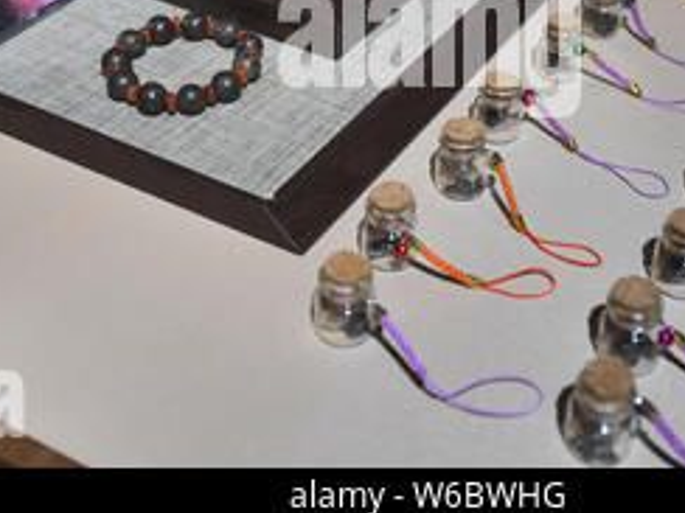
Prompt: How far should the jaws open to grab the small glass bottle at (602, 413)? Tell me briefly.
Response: 2.5 centimetres wide.

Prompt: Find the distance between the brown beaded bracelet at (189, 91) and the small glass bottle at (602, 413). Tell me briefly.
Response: Around 23.0 centimetres.

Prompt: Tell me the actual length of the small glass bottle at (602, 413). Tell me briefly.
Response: 3.9 centimetres end to end.

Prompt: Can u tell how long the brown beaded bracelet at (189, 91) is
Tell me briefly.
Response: It measures roughly 7.1 centimetres.

